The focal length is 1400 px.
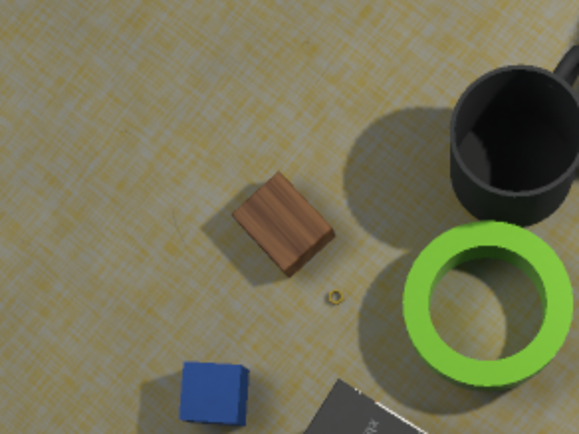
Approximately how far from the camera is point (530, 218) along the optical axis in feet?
3.10

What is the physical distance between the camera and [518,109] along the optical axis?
97.5 centimetres

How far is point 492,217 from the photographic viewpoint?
945 millimetres

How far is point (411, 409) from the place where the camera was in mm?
956

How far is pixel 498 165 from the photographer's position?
38.51 inches

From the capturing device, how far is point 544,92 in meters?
0.92

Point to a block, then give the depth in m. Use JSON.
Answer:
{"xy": [284, 224], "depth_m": 0.959}
